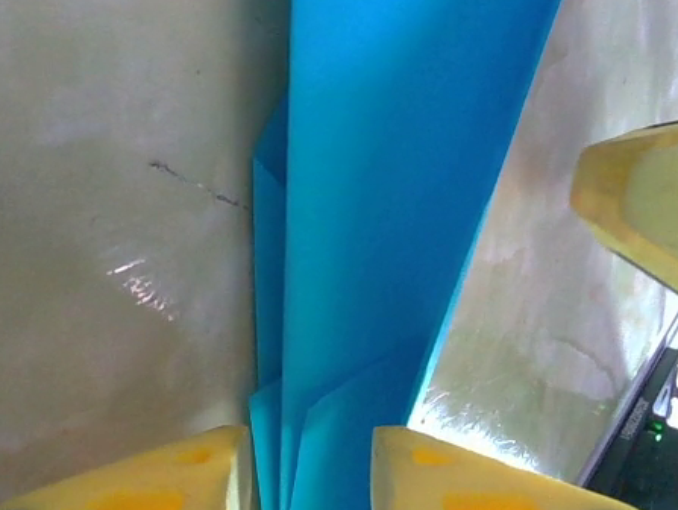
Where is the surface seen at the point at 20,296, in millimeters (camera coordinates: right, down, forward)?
(-39, 5, 70)

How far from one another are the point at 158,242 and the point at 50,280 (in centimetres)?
1.6

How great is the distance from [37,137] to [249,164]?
3.4cm

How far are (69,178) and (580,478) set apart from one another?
1.076ft

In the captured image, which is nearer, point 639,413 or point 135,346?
point 135,346

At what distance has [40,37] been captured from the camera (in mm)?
65

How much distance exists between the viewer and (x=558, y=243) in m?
0.22

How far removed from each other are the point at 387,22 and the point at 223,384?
6.9 centimetres

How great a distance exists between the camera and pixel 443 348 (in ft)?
0.54

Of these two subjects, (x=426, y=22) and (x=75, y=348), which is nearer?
(x=75, y=348)

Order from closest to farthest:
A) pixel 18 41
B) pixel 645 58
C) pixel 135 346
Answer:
pixel 18 41, pixel 135 346, pixel 645 58

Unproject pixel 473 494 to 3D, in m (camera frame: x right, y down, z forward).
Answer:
(0.016, 0.028, 0.073)

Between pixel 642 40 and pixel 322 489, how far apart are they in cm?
23.2

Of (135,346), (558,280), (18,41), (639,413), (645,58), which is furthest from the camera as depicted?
(639,413)

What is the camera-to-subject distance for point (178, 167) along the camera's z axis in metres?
0.08

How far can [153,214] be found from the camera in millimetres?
82

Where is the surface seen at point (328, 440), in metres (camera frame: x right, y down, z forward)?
(-0.002, 0.035, 0.114)

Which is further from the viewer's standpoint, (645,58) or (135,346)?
(645,58)

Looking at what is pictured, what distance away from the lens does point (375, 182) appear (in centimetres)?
11.0

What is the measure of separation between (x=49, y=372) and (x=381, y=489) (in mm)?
47

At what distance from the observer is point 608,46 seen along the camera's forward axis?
221 mm

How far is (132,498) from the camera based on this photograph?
0.230ft

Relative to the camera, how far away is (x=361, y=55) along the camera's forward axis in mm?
102
